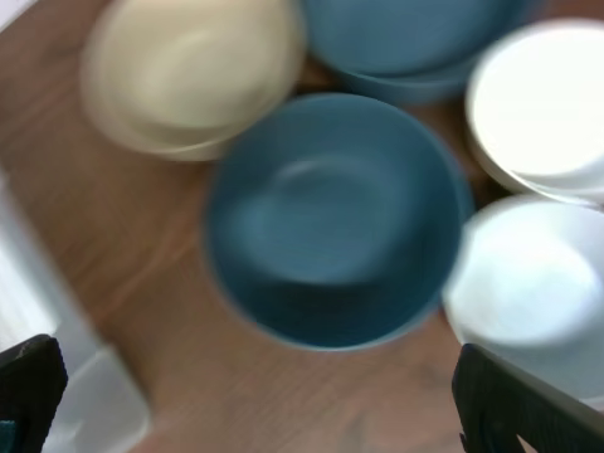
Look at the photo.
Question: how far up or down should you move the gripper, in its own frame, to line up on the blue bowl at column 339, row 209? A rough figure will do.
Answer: down by 2 in

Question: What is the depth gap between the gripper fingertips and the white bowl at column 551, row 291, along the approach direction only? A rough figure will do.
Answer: 6 in

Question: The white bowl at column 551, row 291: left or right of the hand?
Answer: right

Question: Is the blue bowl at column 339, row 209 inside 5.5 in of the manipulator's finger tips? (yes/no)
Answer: no

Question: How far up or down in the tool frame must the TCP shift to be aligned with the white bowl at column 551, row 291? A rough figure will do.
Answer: down by 3 in

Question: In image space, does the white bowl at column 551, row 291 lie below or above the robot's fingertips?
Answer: above

